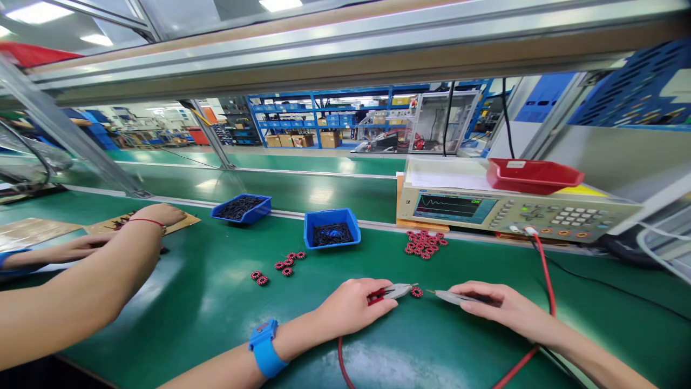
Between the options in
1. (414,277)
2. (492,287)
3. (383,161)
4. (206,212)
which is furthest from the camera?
(383,161)

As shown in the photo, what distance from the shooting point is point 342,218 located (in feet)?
1.534

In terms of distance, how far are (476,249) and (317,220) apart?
0.383 meters

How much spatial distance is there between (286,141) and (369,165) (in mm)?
4759

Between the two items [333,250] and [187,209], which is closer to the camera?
[333,250]

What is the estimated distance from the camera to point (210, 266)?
37.2 cm

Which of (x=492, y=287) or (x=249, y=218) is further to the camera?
(x=249, y=218)

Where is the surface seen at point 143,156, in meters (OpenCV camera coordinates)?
(-7.156, -1.921, 5.900)

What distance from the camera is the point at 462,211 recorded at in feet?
1.312

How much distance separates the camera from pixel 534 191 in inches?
13.26

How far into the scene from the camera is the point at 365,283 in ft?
0.823

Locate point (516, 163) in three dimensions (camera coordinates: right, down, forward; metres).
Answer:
(0.396, -0.108, 0.400)

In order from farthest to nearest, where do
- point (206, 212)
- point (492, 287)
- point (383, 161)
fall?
point (383, 161)
point (206, 212)
point (492, 287)

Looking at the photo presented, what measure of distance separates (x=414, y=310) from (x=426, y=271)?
9.1 centimetres

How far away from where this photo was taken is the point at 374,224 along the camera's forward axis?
0.482 metres

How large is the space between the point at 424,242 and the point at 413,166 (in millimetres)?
303

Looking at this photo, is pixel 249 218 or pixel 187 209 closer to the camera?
pixel 249 218

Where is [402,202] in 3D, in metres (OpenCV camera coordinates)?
(0.135, 0.014, 0.424)

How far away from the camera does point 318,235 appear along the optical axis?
42.8cm

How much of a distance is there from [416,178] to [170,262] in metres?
0.647

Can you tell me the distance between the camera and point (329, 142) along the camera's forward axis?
4632mm

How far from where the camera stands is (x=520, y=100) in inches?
36.58

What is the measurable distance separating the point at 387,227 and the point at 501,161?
1.170 feet
